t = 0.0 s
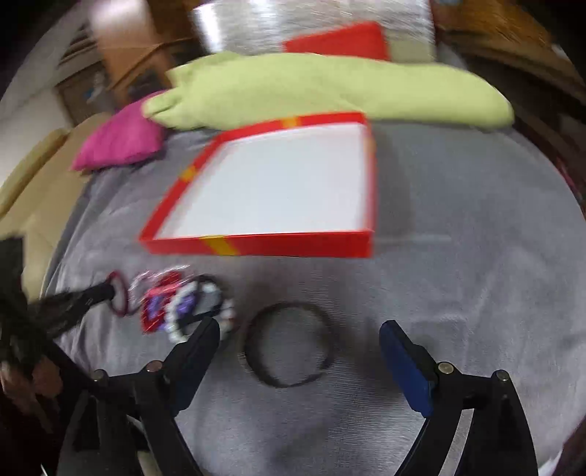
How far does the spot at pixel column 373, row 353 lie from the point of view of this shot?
Around 13.1 cm.
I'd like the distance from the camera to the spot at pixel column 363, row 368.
12.7 cm, roughly.
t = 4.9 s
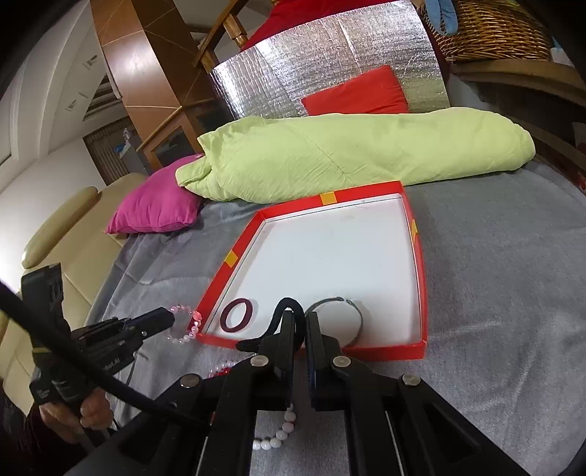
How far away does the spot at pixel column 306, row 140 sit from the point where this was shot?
Somewhere near 39.2 cm.
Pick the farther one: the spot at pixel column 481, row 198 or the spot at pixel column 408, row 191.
It's the spot at pixel column 408, row 191.
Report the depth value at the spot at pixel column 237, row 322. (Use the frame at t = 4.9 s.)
The spot at pixel column 237, row 322 sits about 26.4 cm away.
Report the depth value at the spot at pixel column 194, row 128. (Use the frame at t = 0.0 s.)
Around 46.6 cm.
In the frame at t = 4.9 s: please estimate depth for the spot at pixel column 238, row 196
I'd say 49.3 cm.
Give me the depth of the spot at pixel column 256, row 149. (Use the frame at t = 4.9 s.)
Maybe 43.5 cm.
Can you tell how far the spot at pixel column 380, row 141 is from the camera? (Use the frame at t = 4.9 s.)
Maybe 34.0 cm.
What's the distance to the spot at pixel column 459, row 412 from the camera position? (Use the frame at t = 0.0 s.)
About 4.4 cm from the camera.
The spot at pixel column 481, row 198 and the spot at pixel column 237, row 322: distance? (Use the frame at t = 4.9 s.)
Approximately 39.7 cm.
